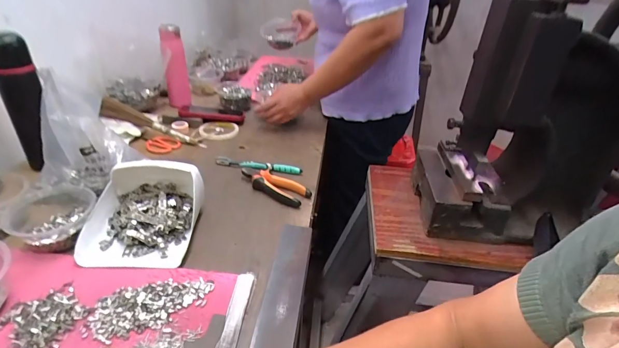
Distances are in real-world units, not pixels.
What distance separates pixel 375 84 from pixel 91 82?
0.731 m

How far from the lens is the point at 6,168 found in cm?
68.3

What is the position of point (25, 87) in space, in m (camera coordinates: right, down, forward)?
(-0.509, -0.156, 0.623)

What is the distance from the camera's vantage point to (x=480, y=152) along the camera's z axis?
0.631 m

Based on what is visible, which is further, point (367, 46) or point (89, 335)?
point (367, 46)

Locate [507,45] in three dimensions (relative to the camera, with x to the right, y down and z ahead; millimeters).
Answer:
(294, -191, 515)

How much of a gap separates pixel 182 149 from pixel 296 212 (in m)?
0.347

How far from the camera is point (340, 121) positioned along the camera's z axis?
0.985 m

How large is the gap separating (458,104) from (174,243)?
1939mm

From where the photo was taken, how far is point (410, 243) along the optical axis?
24.47 inches

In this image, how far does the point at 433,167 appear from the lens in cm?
76.1

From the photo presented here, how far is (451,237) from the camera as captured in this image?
0.631 metres

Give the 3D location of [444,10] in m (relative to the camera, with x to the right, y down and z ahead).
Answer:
(0.598, -0.727, 1.545)

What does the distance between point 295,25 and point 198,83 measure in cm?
39.1

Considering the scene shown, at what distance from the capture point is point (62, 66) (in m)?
0.862

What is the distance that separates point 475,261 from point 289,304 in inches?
13.38

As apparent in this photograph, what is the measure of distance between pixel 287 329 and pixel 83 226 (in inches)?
13.13

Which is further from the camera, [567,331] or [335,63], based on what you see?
[335,63]

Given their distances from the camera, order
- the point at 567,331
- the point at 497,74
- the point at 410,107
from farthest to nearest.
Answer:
the point at 410,107, the point at 497,74, the point at 567,331

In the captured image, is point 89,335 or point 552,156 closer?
point 89,335

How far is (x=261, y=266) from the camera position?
0.504 metres

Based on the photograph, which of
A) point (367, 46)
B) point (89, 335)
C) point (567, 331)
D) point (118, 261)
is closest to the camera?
point (567, 331)

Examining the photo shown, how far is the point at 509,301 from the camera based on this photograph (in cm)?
32.5
